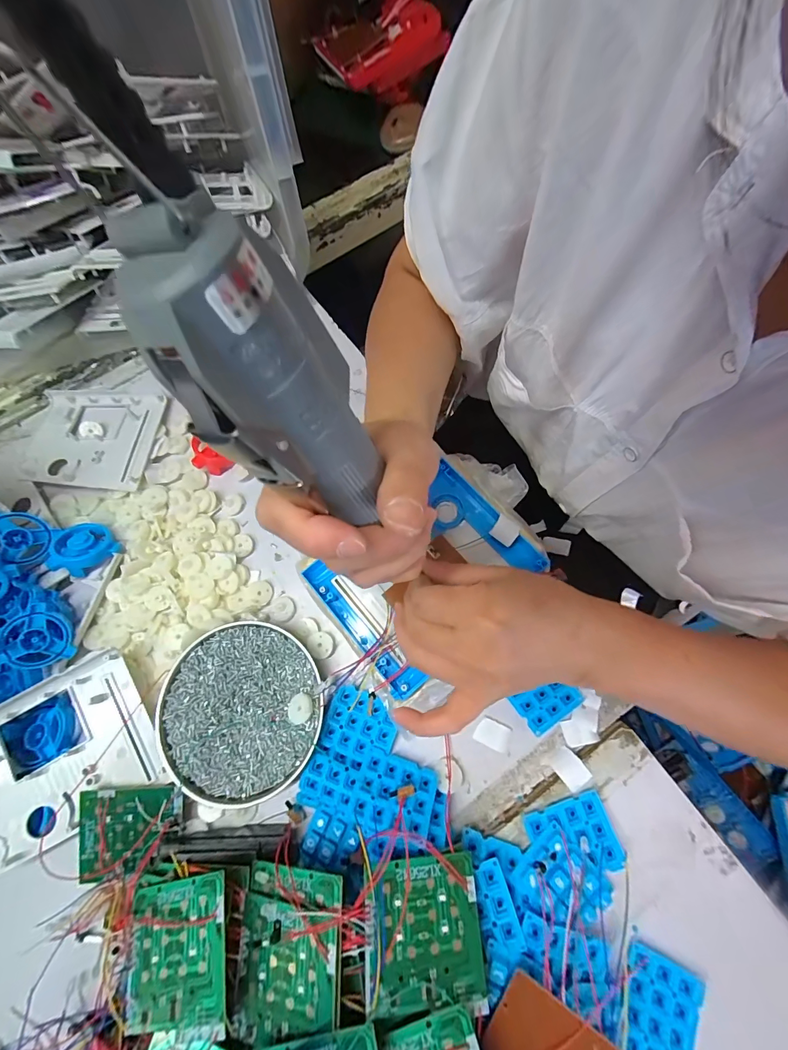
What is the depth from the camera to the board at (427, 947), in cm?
23.7
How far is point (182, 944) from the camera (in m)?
0.236
